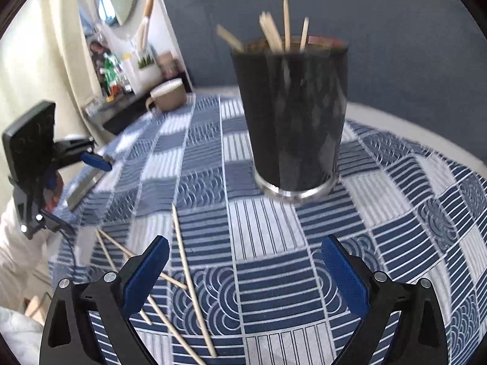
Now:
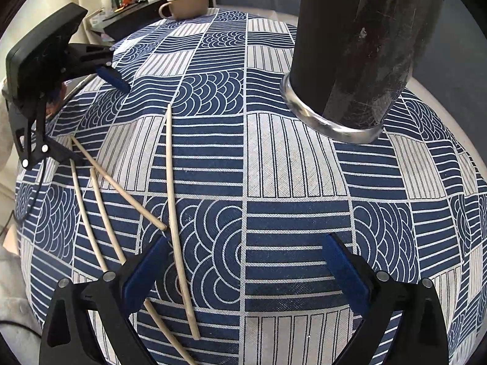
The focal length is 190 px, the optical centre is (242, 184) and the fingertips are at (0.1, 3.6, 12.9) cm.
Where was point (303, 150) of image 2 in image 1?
[270, 221]
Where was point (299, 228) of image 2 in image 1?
[274, 275]
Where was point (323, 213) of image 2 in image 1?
[289, 262]
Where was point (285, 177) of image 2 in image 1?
[259, 243]
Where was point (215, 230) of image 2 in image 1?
[218, 285]
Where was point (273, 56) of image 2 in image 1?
[244, 142]
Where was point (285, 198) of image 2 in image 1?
[261, 257]
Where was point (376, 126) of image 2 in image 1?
[330, 178]
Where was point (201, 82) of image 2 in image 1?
[193, 181]
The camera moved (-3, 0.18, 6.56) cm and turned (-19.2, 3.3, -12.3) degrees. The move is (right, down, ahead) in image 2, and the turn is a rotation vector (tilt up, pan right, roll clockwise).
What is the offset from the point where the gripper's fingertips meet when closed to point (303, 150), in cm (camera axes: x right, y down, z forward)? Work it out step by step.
In image 1: (270, 221)
Lens distortion: small
Corrected for the turn = (270, 221) rotated by (19.2, -3.3, 12.3) degrees = (257, 161)
Parallax in x = 257 - 303 = -46 px
Pixels from centre = 257 - 242 = 15 px
Depth = (focal length · move right - pixels from centre · move ahead) / parallax = (190 · (-3) - 15 · 6.56) / (-46) = (-570 - 98.4) / (-46) = -668.4 / (-46) = 14.5 cm
Right of the camera ≈ 4.9 cm
Down from the camera ≈ -2.7 cm
From the fingertips = (right, down, depth) - fingertips = (4.9, -2.7, 14.5) - (0.1, 3.6, 12.9) = (4.8, -6.3, 1.6) cm
Would closing now pinch that exact spot? no
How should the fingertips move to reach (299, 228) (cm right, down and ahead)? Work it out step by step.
In image 1: (274, 275)
Lens distortion: small
Corrected for the turn = (274, 275) rotated by (19.2, -3.3, 12.3) degrees = (249, 208)
Parallax in x = 249 - 299 = -50 px
Pixels from centre = 249 - 242 = 7 px
Depth = (focal length · move right - pixels from centre · move ahead) / parallax = (190 · (-3) - 7 · 6.56) / (-50) = (-570 - 45.92) / (-50) = -615.92 / (-50) = 12.3 cm
Right of the camera ≈ 3.9 cm
Down from the camera ≈ 3.0 cm
From the fingertips = (right, down, depth) - fingertips = (3.9, 3.0, 12.3) - (0.1, 3.6, 12.9) = (3.8, -0.6, -0.6) cm
Would closing now pinch that exact spot? maybe
